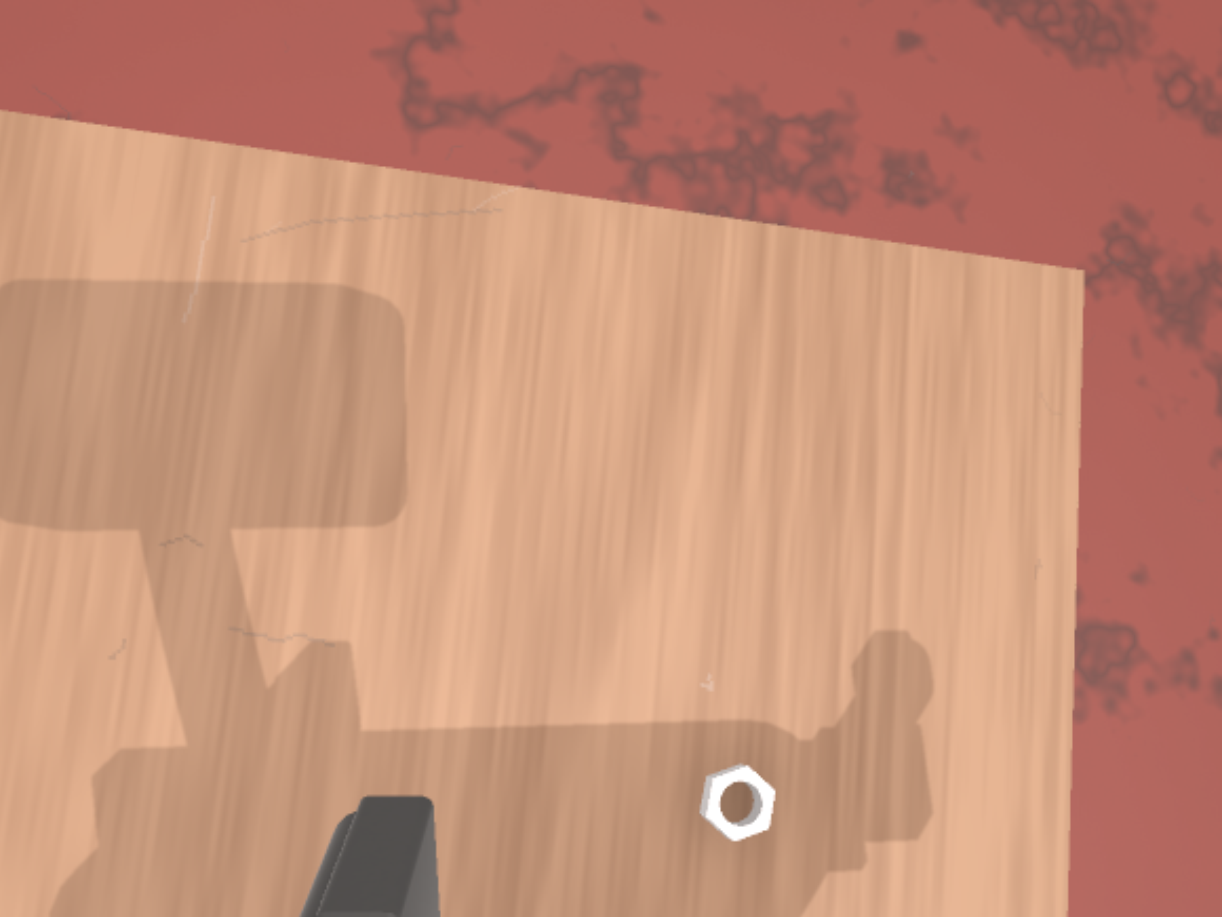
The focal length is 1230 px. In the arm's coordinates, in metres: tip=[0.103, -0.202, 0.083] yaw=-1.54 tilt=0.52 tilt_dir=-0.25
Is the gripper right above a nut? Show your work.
Nut: at (759, 808)
Spot straight below the gripper: (692, 788)
Gap right in the picture: about 0.013 m
Gap up in the picture: about -0.003 m
Picture right, in the arm's axes = (cos(yaw), sin(yaw)) = (cos(-1.54), sin(-1.54)) = (0.031, -1.000)
Picture up, in the arm's axes = (-sin(yaw), cos(yaw)) = (1.000, 0.031)
Move = gap right * picture right + gap up * picture up = 0.013 * (0.031, -1.000) + (-0.003) * (1.000, 0.031) = (-0.003, -0.013) m
Goal = tip + move = (0.103, -0.202) + (-0.003, -0.013) = (0.100, -0.215) m
Length of the move = sqrt((-0.003)^2 + (-0.013)^2) = 0.013 m
Lined up (within 0.02 m)? 0.013 < 0.02, so yes
